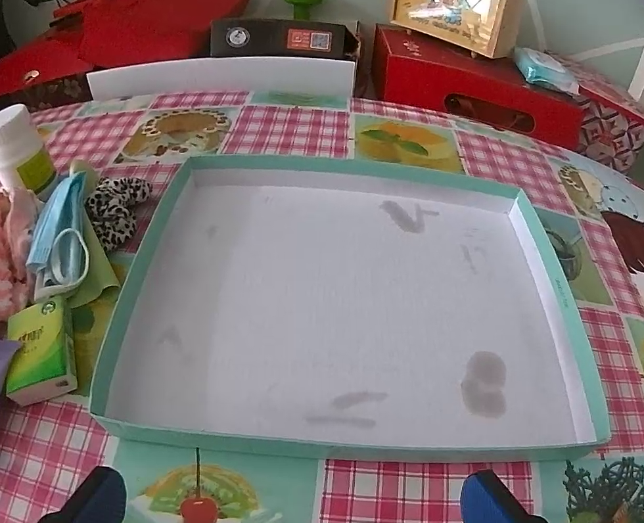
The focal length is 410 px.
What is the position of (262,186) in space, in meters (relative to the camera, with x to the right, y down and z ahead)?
(-0.049, -0.065, 0.341)

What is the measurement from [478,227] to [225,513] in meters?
0.288

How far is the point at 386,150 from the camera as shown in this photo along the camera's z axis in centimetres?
40.1

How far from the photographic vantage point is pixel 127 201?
29.7 centimetres

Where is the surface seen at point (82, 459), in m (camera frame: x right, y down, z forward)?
(-0.136, 0.106, 0.178)

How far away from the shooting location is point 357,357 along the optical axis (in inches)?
9.14

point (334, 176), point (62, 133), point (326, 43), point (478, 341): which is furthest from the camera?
point (326, 43)

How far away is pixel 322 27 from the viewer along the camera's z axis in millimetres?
496

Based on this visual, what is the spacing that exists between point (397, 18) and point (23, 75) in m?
0.674

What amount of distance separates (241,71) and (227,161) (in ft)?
0.878

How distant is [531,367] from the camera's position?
23.6 centimetres

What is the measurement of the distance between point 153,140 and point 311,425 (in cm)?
35.2

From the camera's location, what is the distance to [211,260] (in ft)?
0.914

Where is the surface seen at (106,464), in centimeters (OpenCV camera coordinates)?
(-11.9, 10.7, 17.8)

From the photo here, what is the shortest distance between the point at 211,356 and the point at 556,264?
0.826ft

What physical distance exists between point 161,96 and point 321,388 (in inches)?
17.57

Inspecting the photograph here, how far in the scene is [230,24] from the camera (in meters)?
0.482

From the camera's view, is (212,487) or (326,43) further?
(326,43)

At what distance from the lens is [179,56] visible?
0.511 m

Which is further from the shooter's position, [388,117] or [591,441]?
[388,117]

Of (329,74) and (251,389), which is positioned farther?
(329,74)

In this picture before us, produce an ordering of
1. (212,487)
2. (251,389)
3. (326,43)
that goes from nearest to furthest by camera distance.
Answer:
1. (212,487)
2. (251,389)
3. (326,43)

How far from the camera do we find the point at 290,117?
0.438 metres
